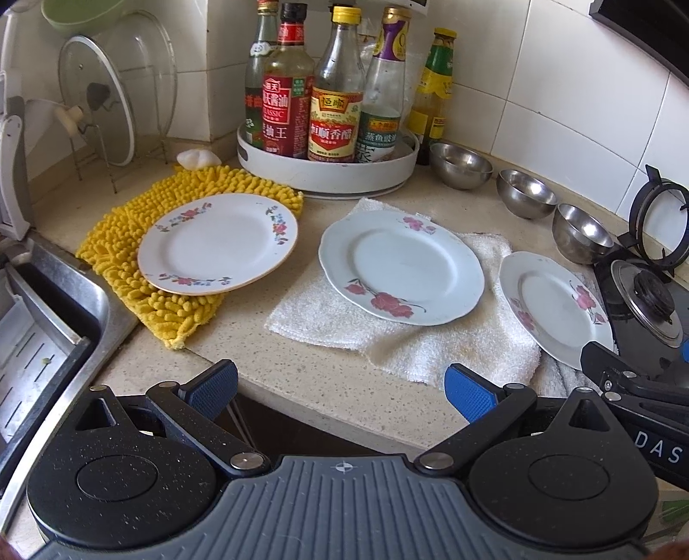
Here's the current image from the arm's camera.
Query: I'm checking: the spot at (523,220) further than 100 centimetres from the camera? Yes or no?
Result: no
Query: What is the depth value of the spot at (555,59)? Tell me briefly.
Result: The spot at (555,59) sits 37.6 centimetres from the camera.
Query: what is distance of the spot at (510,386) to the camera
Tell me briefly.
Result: The camera sees the spot at (510,386) at a depth of 9.5 centimetres.
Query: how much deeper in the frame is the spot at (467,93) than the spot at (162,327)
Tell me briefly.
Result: The depth of the spot at (467,93) exceeds that of the spot at (162,327) by 25.9 centimetres.
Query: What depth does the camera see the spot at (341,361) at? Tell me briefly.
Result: The spot at (341,361) appears at a camera distance of 25.4 centimetres.
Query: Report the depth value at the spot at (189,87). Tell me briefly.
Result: In camera coordinates, the spot at (189,87) has a depth of 39.3 centimetres.
